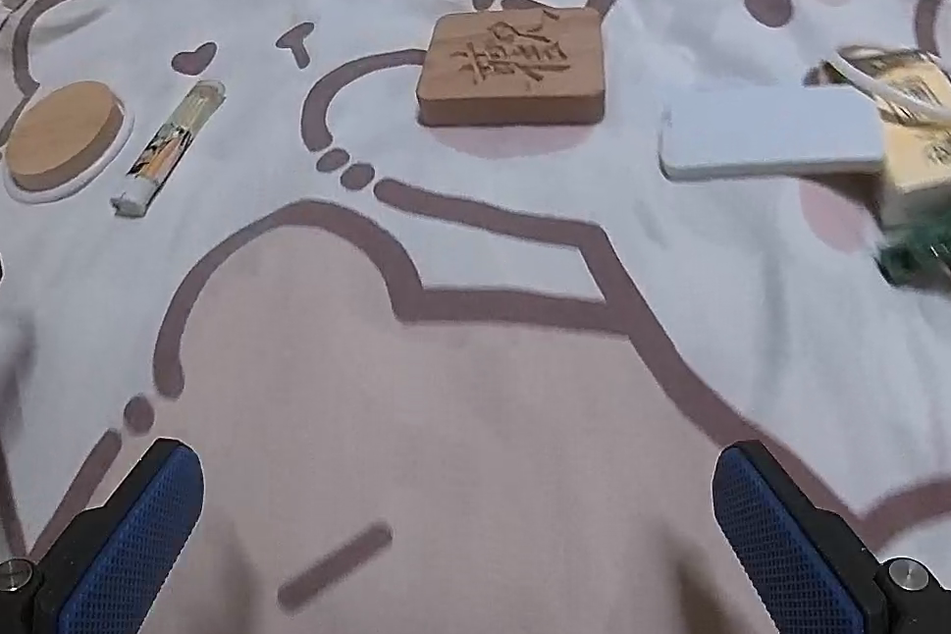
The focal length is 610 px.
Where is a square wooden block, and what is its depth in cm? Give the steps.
Location: (501, 67)
Opposite edges: (422, 68), (604, 65)
Size in pixels = √((604 - 422)² + (68 - 65)²) = 182 px
Real size ≈ 7.4 cm
Distance = focal length × real size / size in pixels = 610 × 7.4 / 182 = 24.8 cm
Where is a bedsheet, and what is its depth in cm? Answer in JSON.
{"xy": [457, 616], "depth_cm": 13.3}
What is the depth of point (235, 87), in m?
0.27
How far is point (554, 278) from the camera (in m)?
0.19
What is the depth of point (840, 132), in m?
0.18
